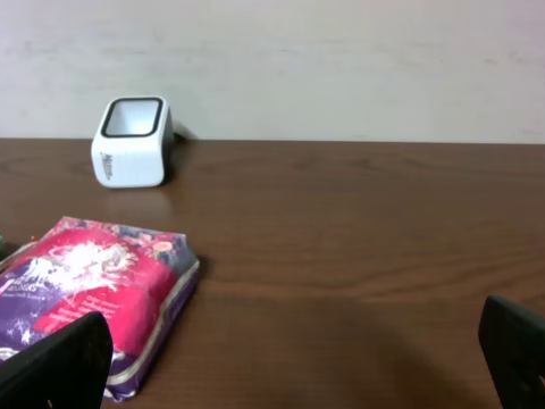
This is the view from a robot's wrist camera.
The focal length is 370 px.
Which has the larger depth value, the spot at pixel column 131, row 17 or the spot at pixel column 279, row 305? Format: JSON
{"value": "spot at pixel column 131, row 17"}
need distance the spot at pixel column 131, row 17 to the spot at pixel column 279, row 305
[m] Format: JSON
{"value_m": 0.455}
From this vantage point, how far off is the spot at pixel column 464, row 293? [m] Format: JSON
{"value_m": 0.318}
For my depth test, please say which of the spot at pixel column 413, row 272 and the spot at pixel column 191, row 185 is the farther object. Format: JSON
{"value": "spot at pixel column 191, row 185"}
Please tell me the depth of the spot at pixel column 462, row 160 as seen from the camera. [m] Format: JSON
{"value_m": 0.537}
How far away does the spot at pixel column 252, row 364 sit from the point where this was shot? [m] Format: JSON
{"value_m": 0.268}
